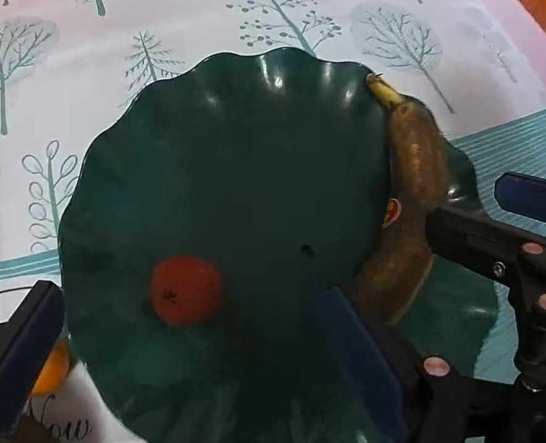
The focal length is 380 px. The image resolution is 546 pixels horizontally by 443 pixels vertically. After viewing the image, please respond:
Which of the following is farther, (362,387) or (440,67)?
(440,67)

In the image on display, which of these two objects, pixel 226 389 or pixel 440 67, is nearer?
pixel 226 389

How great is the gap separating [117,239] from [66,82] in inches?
5.08

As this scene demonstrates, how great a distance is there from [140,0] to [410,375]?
1.011 feet

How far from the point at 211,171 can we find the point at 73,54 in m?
0.144

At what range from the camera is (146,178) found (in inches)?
7.49

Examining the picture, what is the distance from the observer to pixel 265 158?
8.40 inches

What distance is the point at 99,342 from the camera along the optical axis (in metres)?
0.153

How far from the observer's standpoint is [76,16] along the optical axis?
240mm

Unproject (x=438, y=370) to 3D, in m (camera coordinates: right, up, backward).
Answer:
(0.041, -0.036, -0.080)

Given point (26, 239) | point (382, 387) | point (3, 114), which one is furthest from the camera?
point (3, 114)

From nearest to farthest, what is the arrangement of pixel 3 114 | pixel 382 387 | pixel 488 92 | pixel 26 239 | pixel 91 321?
pixel 382 387, pixel 91 321, pixel 26 239, pixel 3 114, pixel 488 92

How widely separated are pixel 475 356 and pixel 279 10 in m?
0.279

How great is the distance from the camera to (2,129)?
0.198 metres

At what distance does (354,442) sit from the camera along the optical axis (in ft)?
0.524

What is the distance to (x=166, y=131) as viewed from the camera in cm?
19.9

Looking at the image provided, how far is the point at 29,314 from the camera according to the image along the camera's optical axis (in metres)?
0.083

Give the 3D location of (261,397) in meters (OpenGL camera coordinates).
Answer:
(-0.002, -0.086, -0.172)

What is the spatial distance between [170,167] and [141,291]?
0.225 ft

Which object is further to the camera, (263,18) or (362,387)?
(263,18)

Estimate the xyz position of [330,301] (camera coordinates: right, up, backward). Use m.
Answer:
(0.019, -0.025, -0.118)

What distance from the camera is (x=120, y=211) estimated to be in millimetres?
180

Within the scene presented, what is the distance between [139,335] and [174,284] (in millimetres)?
35
